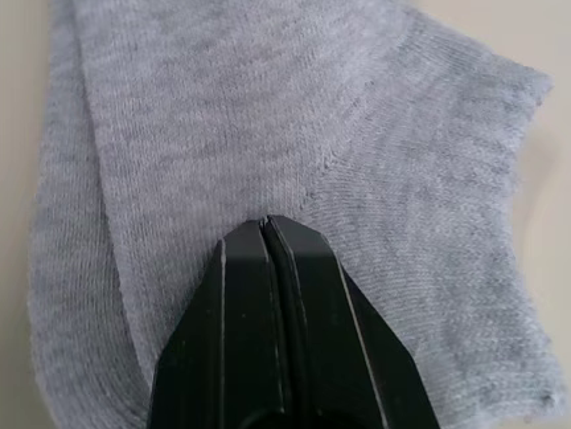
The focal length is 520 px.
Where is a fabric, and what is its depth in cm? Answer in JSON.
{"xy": [245, 73], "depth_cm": 10.3}
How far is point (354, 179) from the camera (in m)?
0.10
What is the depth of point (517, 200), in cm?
9.7
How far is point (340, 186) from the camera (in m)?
0.10
